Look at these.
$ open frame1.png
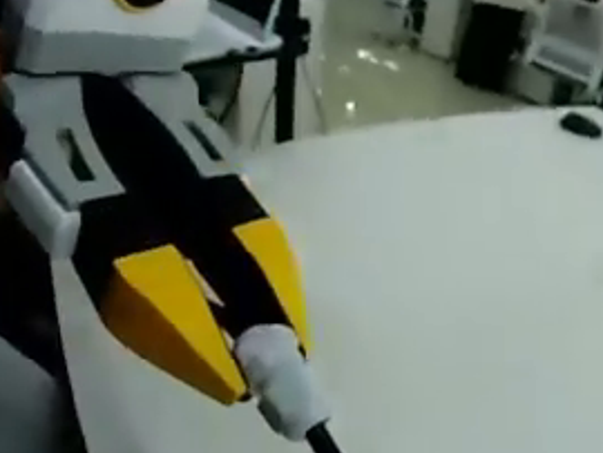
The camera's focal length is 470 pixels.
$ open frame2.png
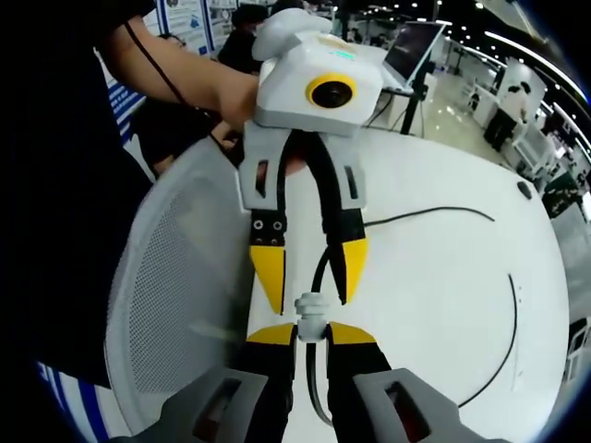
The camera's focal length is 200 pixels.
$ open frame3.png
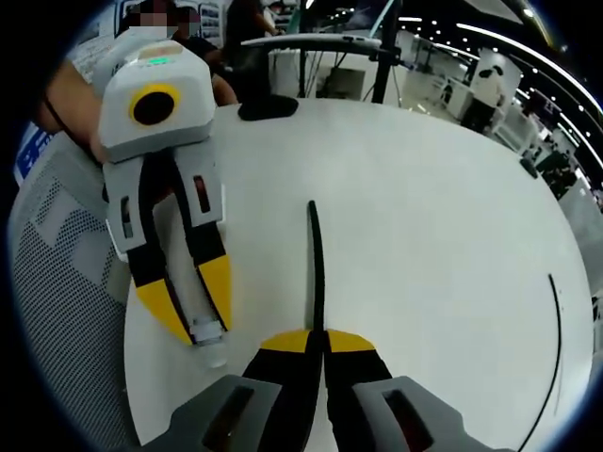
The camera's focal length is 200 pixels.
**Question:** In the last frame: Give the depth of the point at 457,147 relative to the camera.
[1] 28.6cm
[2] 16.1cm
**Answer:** 1

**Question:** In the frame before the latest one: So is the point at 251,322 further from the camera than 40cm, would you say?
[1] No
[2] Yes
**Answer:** 1

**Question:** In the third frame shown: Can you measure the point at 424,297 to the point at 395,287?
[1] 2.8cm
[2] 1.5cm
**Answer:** 1

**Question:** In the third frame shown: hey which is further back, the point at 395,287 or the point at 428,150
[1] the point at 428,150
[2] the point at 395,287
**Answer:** 1

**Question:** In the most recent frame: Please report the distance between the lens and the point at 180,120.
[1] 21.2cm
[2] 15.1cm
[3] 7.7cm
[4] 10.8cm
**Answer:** 3

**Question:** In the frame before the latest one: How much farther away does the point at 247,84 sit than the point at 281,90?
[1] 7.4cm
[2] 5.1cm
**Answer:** 2

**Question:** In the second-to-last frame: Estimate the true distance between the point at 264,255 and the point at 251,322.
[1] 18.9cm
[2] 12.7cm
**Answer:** 1

